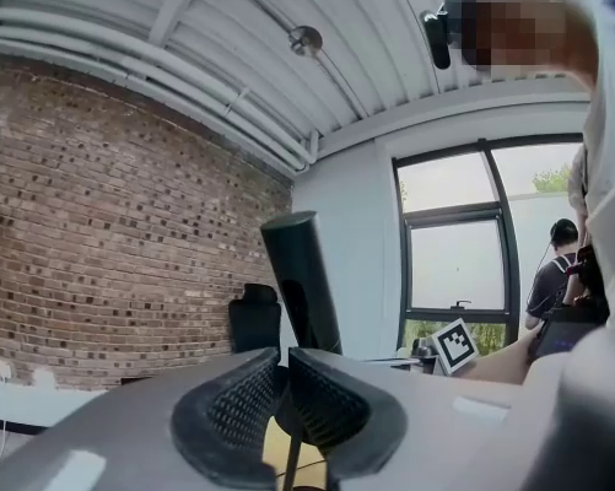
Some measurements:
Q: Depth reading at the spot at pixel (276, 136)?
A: 1.70 m
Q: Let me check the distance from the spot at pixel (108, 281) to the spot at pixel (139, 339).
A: 0.44 m
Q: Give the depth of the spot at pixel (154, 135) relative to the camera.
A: 1.03 m
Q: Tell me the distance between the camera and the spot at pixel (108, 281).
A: 0.74 m
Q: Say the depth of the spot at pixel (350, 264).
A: 1.72 m
